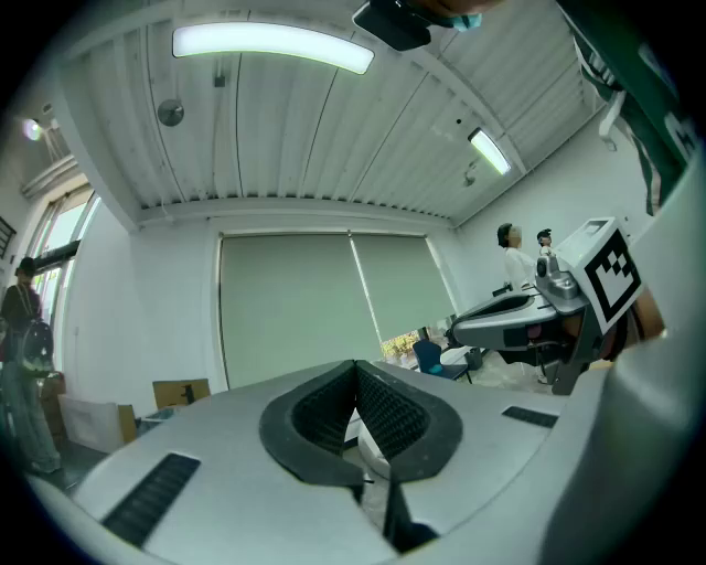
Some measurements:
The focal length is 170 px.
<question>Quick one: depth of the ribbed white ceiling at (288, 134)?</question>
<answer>approx. 1.32 meters</answer>
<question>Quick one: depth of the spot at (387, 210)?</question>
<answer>approx. 2.90 meters</answer>
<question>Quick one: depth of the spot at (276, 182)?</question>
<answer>approx. 1.86 meters</answer>
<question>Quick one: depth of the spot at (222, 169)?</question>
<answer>approx. 1.38 meters</answer>
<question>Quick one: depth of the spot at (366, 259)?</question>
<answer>approx. 2.67 meters</answer>
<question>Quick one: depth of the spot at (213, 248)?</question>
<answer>approx. 1.62 meters</answer>
